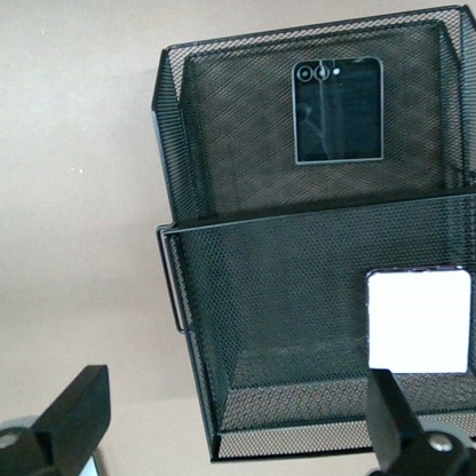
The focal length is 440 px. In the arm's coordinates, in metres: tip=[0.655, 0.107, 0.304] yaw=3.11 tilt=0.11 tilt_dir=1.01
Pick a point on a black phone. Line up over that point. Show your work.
Black phone: at (339, 93)
Going straight down, the gripper lands at: (274, 214)
Offset right in the picture ≈ 0.056 m
Offset up in the picture ≈ 0.116 m
Picture right, in the arm's axes = (cos(yaw), sin(yaw)) = (cos(3.11), sin(3.11)) = (-1.000, 0.032)
Picture up, in the arm's axes = (-sin(yaw), cos(yaw)) = (-0.032, -1.000)
Move = offset right * picture right + offset up * picture up = 0.056 * (-1.000, 0.032) + 0.116 * (-0.032, -1.000) = (-0.060, -0.114) m
New position = tip + move = (0.655, 0.107) + (-0.060, -0.114) = (0.595, -0.007) m
Distance to move = sqrt((-0.060)^2 + (-0.114)^2) = 0.129 m
Lined up already (within 0.02 m)? 0.129 >= 0.02, so no
